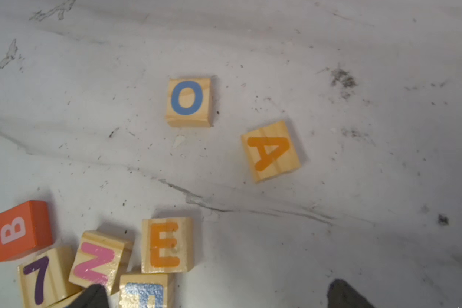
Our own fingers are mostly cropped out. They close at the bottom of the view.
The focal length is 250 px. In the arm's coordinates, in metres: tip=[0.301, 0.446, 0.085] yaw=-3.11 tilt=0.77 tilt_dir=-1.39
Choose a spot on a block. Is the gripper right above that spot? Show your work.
Block: at (271, 151)
Going straight down, the gripper lands at: (229, 273)
Error right in the picture ≈ 0.027 m
Error up in the picture ≈ 0.068 m
Picture right, in the arm's axes = (cos(yaw), sin(yaw)) = (cos(-3.11), sin(-3.11)) = (-1.000, -0.032)
Picture up, in the arm's axes = (-sin(yaw), cos(yaw)) = (0.032, -1.000)
Move = error right × picture right + error up × picture up = 0.027 × (-1.000, -0.032) + 0.068 × (0.032, -1.000) = (-0.025, -0.069) m
Goal = tip + move = (0.301, 0.446) + (-0.025, -0.069) = (0.276, 0.377) m
Distance to move = √((-0.025)² + (-0.069)²) = 0.073 m
Lined up (within 0.02 m)? 0.073 ≥ 0.02, so no
